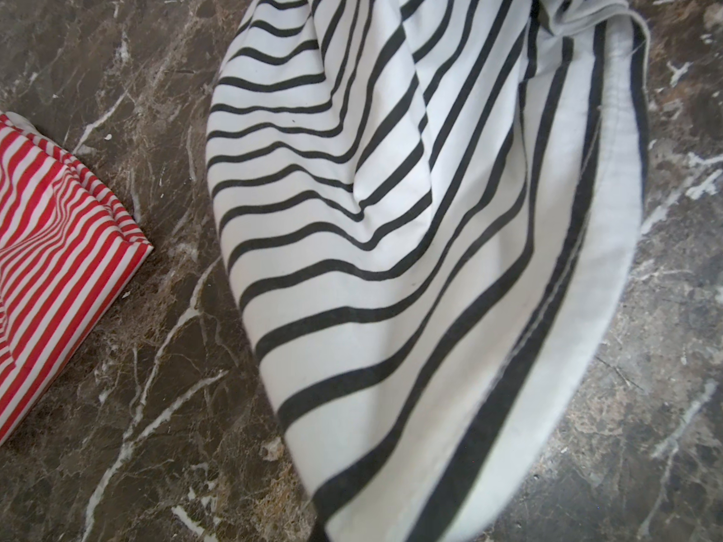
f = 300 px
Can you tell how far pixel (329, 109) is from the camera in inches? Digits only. 7.5
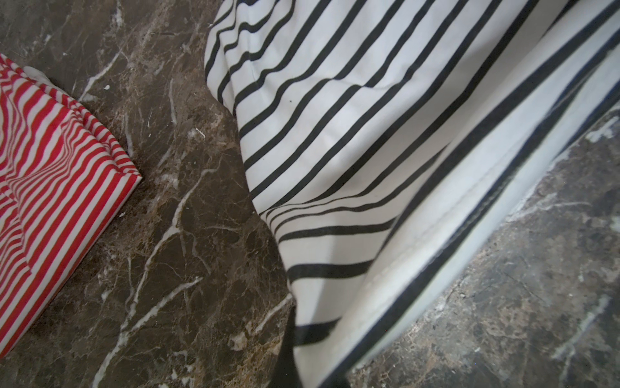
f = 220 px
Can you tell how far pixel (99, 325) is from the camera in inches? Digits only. 7.7
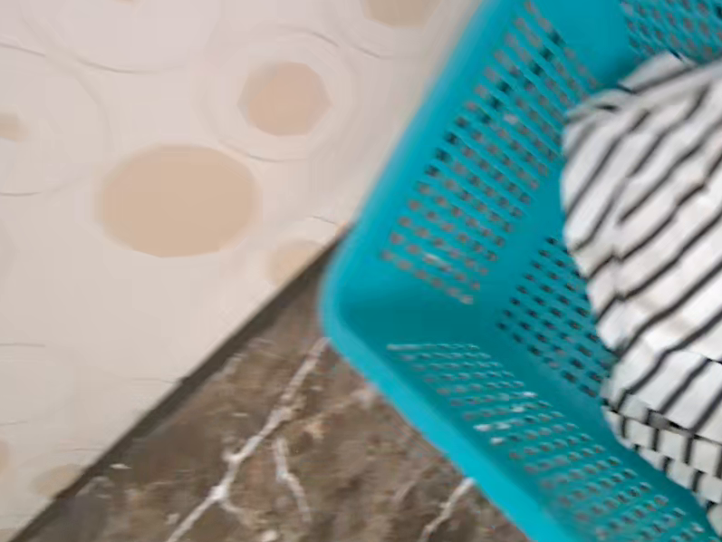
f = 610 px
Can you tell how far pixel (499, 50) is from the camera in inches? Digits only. 13.6
